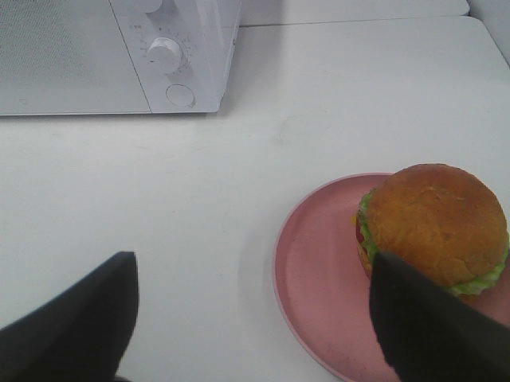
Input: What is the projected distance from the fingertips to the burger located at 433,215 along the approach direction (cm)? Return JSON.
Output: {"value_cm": 15.7}
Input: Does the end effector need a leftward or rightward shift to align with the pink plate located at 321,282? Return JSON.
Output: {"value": "right"}
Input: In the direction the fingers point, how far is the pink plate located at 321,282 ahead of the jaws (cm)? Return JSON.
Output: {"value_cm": 20.1}
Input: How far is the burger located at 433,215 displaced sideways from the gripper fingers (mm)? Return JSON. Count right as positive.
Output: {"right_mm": 132}
